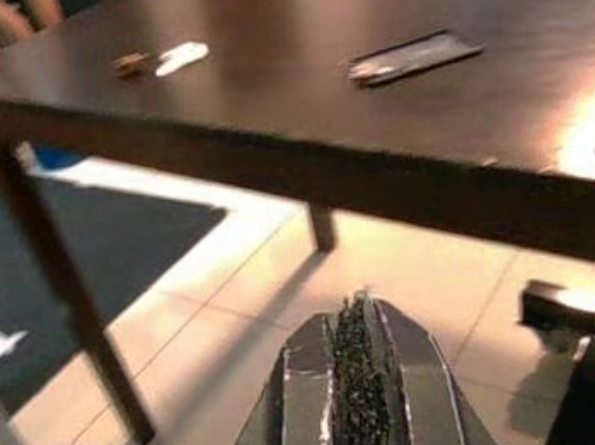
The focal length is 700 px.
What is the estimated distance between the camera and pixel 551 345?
1.143 metres

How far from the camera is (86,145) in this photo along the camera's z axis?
0.760 metres

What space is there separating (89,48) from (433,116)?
1.739 ft

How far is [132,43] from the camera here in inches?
33.78

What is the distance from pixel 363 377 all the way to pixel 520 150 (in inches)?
15.49

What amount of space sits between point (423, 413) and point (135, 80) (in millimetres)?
719

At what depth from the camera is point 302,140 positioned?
1.772ft

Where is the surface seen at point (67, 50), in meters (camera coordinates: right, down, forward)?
(-0.296, -0.222, 0.889)

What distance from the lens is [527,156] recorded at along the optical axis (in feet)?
1.457

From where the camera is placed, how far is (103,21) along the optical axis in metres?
0.971

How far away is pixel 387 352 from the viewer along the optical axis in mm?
89

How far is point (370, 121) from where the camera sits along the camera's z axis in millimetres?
534

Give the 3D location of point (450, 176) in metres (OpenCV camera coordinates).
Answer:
(0.103, -0.031, 0.472)

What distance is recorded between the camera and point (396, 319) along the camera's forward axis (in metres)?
0.096

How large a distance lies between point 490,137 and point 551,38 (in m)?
0.172

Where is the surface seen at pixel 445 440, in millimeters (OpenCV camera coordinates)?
(16, 24, 75)
